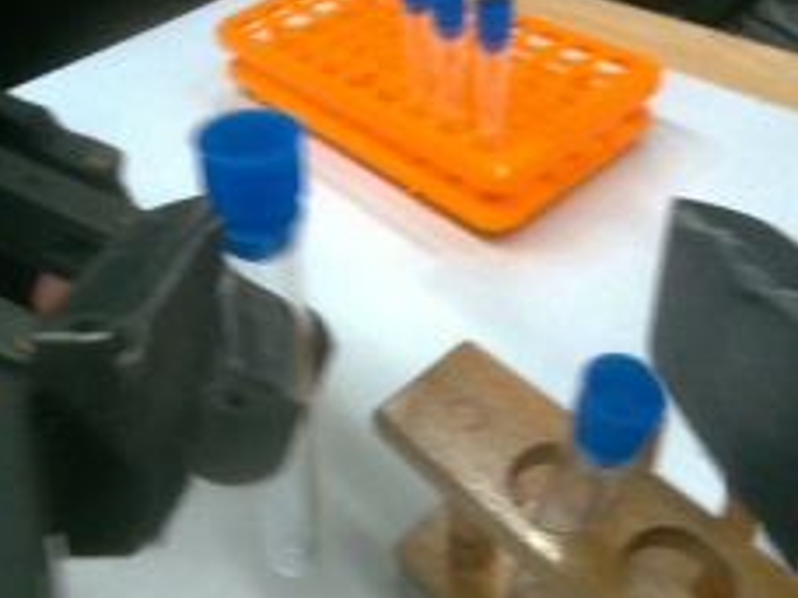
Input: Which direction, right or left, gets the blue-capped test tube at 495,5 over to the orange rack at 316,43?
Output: left
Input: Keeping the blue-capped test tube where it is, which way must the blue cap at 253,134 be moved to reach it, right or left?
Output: right
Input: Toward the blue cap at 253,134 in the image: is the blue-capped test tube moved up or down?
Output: down
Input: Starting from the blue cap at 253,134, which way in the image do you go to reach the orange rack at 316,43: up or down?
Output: up
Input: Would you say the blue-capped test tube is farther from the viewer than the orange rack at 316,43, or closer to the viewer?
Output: closer
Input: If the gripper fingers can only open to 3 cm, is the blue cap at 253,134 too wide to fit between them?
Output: no
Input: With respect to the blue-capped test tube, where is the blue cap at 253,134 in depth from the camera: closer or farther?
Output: closer
